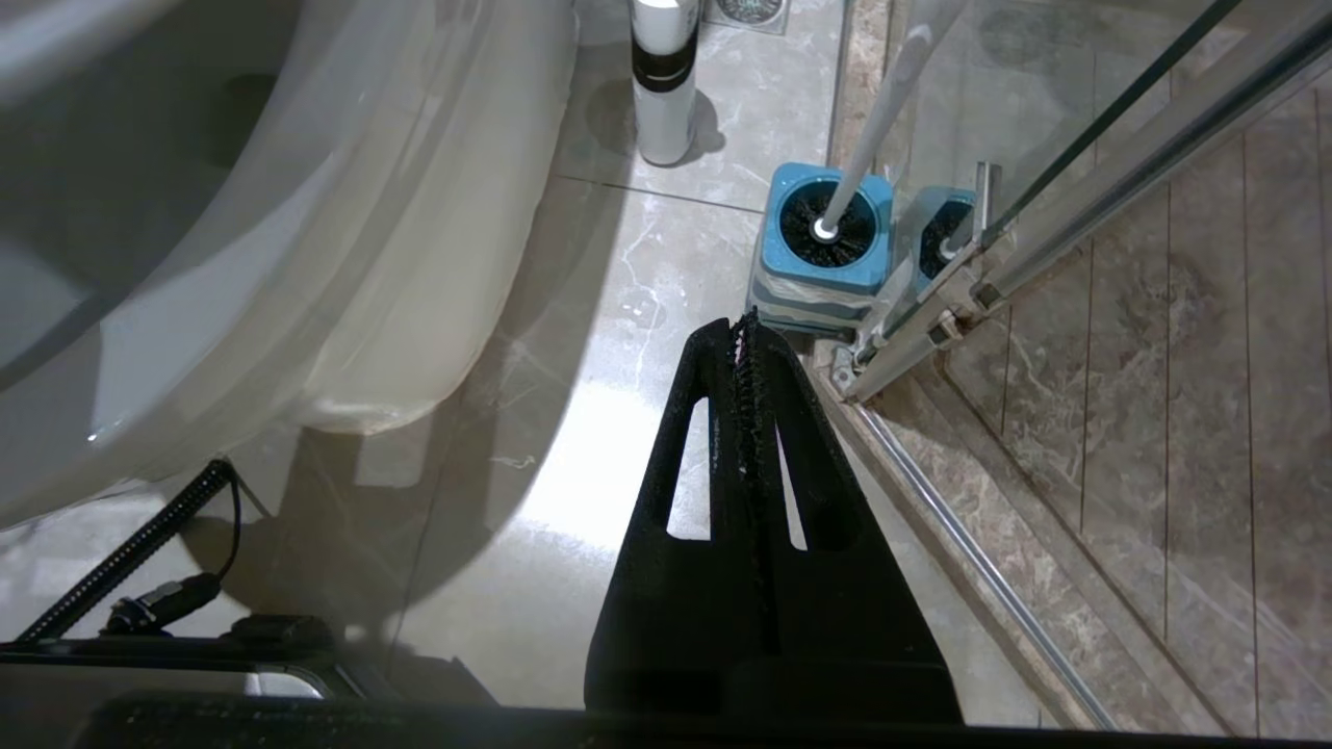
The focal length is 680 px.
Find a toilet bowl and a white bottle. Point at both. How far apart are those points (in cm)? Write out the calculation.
Toilet bowl: at (275, 170), depth ≈ 26.9 cm
White bottle: at (659, 149), depth ≈ 69.2 cm
Gap across the image ≈ 21.3 cm
Depth gap = 69.2 − 26.9 = 42.3 cm
Distance = √(gap across the image² + depth gap²) = √(21.3² + 42.3²) = 47.4 cm
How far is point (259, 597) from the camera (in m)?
0.63
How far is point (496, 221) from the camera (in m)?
0.62
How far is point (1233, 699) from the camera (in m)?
0.56
